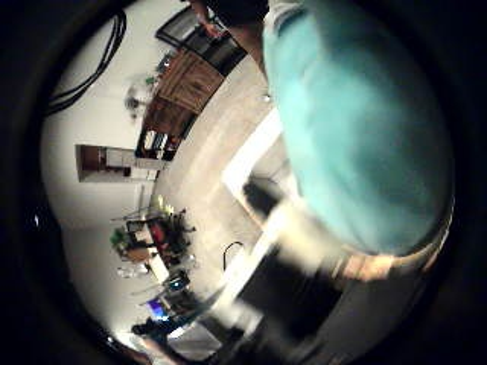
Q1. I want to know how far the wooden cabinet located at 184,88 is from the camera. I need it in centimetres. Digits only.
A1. 130.5

